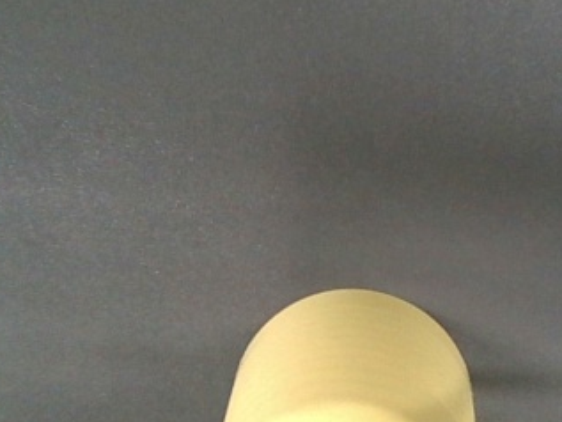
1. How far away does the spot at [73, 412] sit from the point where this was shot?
It's 22.6cm away.
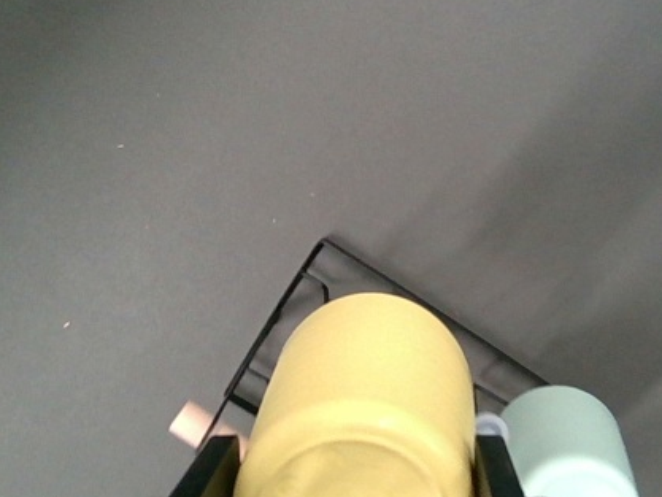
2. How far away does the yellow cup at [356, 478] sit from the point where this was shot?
It's 13.4cm away.
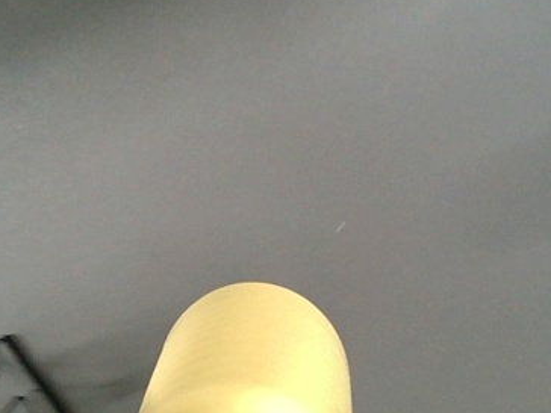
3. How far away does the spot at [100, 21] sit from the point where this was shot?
It's 46.3cm away.
